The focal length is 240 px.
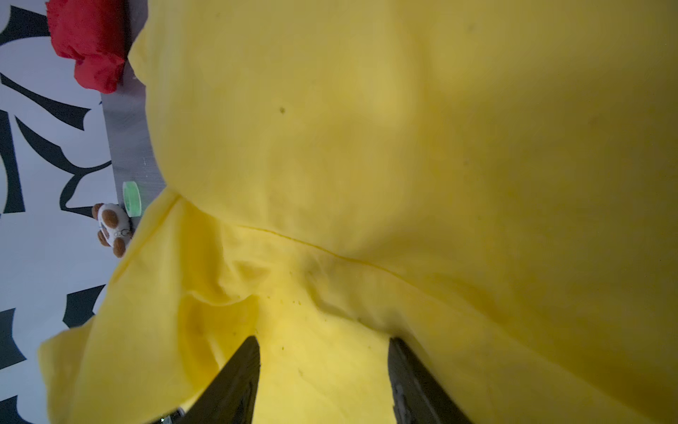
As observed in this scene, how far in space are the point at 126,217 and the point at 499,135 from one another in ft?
1.734

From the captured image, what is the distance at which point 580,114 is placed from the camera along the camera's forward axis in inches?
2.05

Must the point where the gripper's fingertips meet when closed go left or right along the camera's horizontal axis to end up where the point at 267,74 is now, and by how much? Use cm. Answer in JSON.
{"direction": "left", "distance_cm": 2.1}

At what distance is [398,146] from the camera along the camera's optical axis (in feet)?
0.234

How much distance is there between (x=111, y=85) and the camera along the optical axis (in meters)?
0.317

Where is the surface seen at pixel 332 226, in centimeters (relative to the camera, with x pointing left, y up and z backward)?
(-0.3, -0.4, -9.1)

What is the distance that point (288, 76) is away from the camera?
0.087m

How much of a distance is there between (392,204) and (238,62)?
82 mm

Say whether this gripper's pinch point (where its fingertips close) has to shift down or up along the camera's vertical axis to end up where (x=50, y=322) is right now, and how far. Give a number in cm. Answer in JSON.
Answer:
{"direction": "down", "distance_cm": 15.4}

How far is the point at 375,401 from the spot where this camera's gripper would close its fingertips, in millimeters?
40

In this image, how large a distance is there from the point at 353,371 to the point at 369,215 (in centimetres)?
7.7

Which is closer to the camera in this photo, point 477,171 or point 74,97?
point 477,171

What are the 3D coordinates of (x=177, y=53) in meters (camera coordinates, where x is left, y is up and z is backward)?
(0.070, 0.072, -0.114)

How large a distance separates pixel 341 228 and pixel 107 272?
678 millimetres

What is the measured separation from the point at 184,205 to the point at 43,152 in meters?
0.574

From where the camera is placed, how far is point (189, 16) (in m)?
0.107

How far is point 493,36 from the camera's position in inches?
2.27

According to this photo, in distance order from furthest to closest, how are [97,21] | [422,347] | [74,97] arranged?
[74,97] → [97,21] → [422,347]

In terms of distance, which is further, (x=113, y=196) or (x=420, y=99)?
(x=113, y=196)

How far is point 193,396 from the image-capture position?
12.7 cm

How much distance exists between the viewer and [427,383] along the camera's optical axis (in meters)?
0.067

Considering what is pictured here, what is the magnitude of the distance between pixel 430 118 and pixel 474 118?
0.011 meters

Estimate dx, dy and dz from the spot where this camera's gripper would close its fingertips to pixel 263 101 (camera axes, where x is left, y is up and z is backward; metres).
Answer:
(0.023, 0.092, 0.000)

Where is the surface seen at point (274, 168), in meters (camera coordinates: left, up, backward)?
(0.021, 0.017, -0.096)

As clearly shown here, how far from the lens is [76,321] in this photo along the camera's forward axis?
506 mm

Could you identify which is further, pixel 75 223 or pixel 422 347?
pixel 75 223

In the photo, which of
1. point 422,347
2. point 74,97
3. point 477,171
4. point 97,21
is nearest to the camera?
point 477,171
